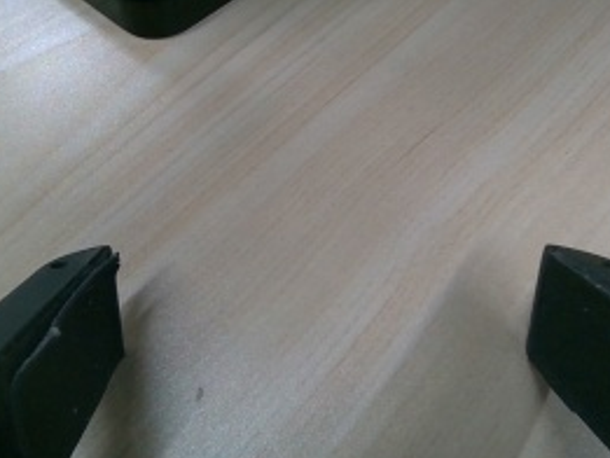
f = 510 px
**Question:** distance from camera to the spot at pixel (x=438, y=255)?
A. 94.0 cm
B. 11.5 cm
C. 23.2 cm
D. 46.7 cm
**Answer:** B. 11.5 cm

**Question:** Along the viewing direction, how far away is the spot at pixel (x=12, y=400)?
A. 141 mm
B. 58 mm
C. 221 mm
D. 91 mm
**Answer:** B. 58 mm

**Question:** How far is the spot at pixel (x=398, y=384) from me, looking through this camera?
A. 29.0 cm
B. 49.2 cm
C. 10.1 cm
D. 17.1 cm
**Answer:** C. 10.1 cm

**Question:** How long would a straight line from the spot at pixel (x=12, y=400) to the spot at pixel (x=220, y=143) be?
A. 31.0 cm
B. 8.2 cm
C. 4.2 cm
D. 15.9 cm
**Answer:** B. 8.2 cm

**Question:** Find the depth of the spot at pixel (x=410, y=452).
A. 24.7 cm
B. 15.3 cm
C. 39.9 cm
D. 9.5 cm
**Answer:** D. 9.5 cm

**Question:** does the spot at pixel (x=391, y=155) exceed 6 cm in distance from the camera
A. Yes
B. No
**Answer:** A. Yes

